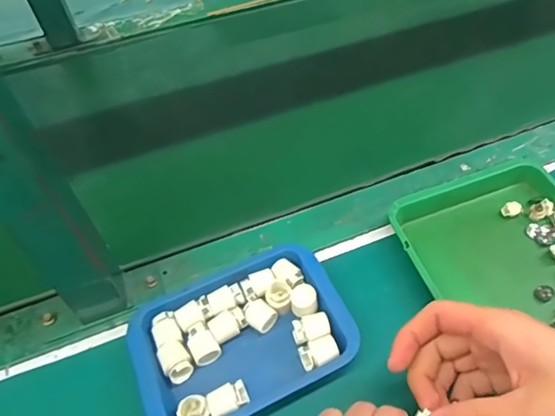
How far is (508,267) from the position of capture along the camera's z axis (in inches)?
16.43

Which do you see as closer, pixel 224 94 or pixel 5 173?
pixel 5 173

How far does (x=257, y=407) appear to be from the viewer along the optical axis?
1.213ft

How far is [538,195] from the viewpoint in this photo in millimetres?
457

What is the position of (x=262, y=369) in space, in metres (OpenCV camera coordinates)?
(-0.010, 0.121, 0.388)

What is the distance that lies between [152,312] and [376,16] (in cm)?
58.5

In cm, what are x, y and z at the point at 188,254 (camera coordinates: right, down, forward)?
(-7.9, 4.2, 47.6)

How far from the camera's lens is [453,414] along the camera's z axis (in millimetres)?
288

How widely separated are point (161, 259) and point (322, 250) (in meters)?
0.15

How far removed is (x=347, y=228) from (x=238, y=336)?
0.14 m

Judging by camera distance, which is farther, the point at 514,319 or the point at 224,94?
the point at 224,94

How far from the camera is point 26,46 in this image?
69.5cm

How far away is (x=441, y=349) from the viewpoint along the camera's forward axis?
1.074ft

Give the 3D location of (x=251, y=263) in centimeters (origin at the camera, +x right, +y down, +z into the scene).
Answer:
(-2.1, 4.8, 44.1)

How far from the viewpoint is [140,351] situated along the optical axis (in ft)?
1.29

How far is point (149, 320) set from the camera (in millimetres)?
414

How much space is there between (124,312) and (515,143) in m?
0.42

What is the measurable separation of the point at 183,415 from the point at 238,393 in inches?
1.53

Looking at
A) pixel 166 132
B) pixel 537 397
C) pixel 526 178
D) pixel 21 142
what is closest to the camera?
pixel 537 397

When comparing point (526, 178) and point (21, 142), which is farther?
point (526, 178)

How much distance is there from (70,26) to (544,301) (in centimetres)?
64.4

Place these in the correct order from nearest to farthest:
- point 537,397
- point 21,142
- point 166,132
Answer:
point 537,397
point 21,142
point 166,132

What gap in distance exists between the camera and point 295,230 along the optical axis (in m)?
0.48
